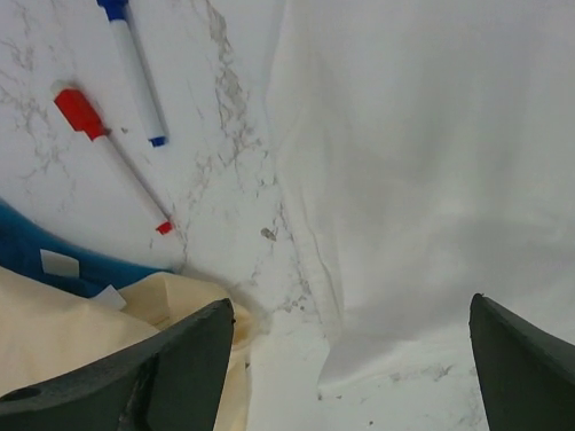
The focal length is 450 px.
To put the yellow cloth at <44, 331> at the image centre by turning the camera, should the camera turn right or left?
left

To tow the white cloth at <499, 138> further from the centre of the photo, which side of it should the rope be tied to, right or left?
right

